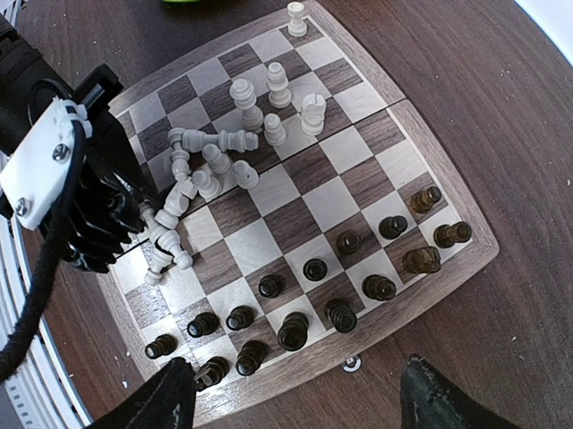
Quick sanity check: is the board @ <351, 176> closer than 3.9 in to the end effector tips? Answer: No
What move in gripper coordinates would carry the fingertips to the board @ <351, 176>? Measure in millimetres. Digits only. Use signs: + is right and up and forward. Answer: 40, 25, 141
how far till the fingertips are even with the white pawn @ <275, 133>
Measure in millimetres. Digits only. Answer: 146
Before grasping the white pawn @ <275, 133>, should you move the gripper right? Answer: No
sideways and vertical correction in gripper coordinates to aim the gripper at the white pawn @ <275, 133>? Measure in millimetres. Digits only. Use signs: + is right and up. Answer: -13, 54
